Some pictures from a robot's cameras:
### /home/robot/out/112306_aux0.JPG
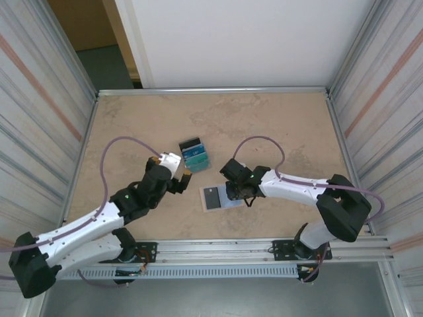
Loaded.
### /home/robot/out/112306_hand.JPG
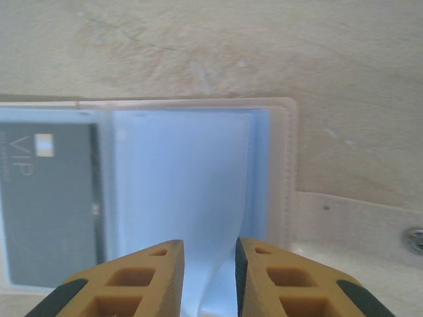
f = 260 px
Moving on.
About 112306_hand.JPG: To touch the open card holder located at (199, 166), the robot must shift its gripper six millimetres to the left, sixteen millimetres up and thirty-five millimetres forward.
